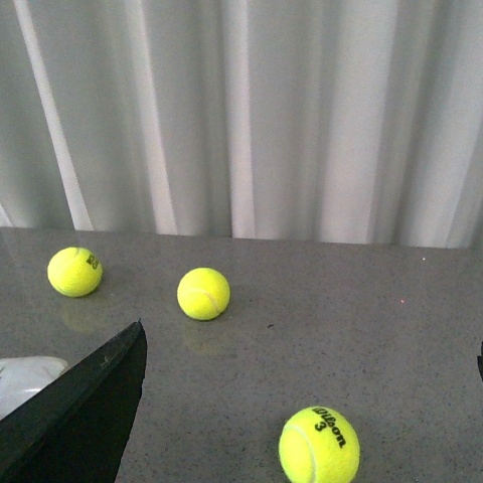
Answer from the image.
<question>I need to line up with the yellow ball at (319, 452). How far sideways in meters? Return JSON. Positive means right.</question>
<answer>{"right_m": 0.03}</answer>
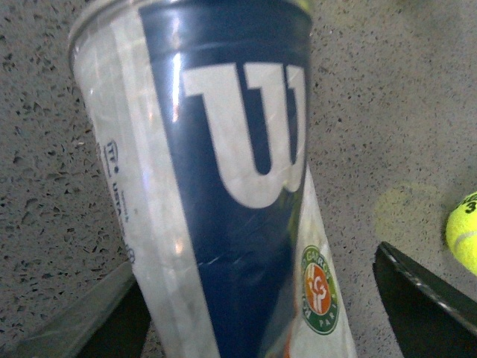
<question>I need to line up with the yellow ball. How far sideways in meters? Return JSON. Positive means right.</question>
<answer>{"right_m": 0.15}</answer>
